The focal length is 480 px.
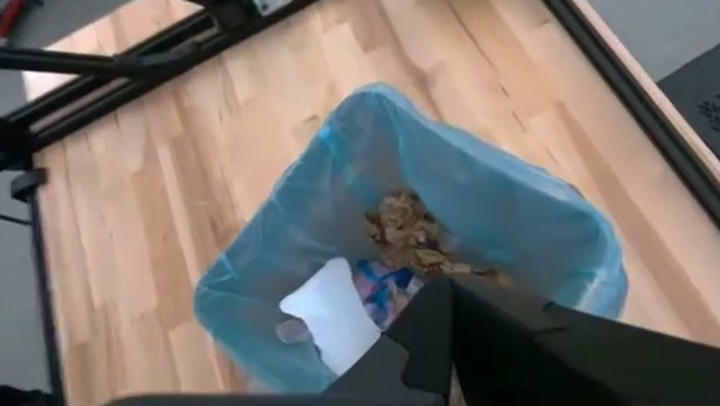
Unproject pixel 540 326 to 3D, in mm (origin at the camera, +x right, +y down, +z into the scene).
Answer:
(25, 17, 64)

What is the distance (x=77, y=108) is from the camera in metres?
0.732

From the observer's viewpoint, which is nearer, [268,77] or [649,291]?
[649,291]

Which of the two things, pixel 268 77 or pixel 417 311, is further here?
pixel 268 77

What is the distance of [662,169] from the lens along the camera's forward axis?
473 mm

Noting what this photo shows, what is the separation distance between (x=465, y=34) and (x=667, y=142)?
0.893 feet

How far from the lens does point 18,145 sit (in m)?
0.723

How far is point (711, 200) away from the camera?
44.3cm

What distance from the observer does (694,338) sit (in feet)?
1.357

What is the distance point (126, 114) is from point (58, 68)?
0.102m

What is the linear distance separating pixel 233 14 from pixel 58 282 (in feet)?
1.386

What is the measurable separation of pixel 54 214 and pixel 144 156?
0.151 metres

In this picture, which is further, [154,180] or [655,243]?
[154,180]

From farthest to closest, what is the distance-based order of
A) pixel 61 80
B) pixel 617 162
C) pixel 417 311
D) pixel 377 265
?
1. pixel 61 80
2. pixel 617 162
3. pixel 377 265
4. pixel 417 311

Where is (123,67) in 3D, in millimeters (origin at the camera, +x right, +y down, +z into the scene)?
(-317, -182, 674)

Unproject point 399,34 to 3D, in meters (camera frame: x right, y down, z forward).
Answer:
(0.053, -0.221, 0.631)

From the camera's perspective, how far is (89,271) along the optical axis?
0.644m

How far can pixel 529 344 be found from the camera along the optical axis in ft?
0.201

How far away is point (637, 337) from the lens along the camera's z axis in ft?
0.189

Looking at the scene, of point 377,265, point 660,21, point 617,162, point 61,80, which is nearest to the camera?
point 377,265

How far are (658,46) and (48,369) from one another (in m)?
1.561

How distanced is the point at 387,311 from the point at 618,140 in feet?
1.038

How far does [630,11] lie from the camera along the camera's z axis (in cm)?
136.8
